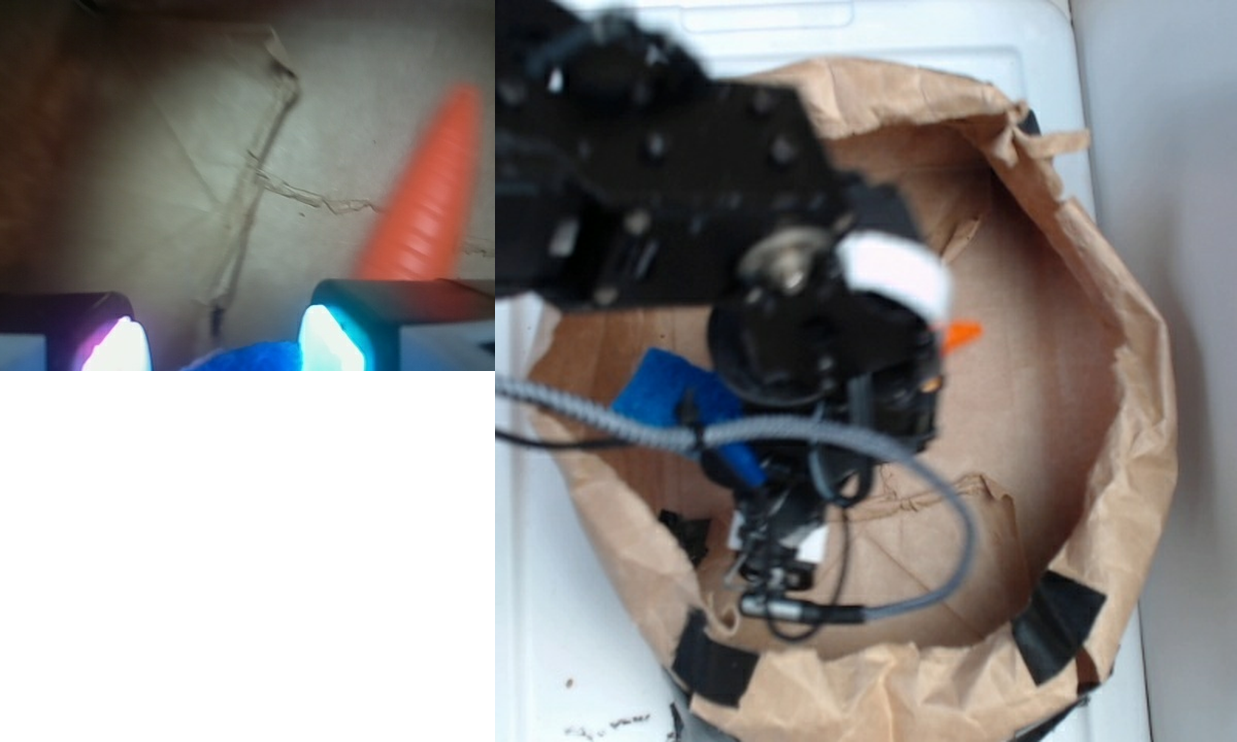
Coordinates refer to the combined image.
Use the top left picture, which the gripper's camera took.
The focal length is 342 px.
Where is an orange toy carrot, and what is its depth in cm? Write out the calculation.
Position in the image: (423, 200)
Endpoints: (401, 175), (468, 207)
Size in pixels = sqrt((468 - 401)^2 + (207 - 175)^2) = 74 px
Physical size ≈ 2.6 cm
Depth = focal length * physical size / size in pixels = 342 * 2.6 / 74 = 12.0 cm
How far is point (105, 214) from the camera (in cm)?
14.9
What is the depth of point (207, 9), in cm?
14.0
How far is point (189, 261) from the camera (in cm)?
13.9
